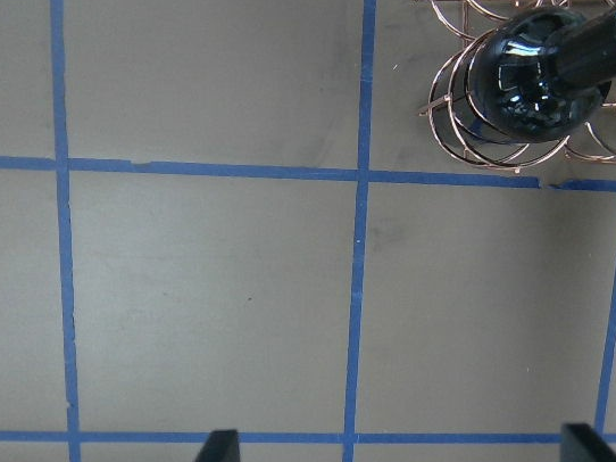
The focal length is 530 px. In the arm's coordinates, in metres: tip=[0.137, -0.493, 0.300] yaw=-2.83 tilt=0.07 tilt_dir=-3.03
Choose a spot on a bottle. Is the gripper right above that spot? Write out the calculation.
Bottle: at (538, 76)
Going straight down, the gripper lands at: (349, 275)
Error right in the picture ≈ 0.087 m
Error up in the picture ≈ 0.130 m
Picture right, in the arm's axes = (cos(yaw), sin(yaw)) = (cos(-2.83), sin(-2.83)) = (-0.952, -0.307)
Picture up, in the arm's axes = (-sin(yaw), cos(yaw)) = (0.307, -0.952)
Move = error right × picture right + error up × picture up = 0.087 × (-0.952, -0.307) + 0.130 × (0.307, -0.952) = (-0.043, -0.150) m
New position = tip + move = (0.137, -0.493) + (-0.043, -0.150) = (0.094, -0.643) m
Length of the move = √((-0.043)² + (-0.150)²) = 0.156 m
Lined up (within 0.02 m)? 0.156 ≥ 0.02, so no
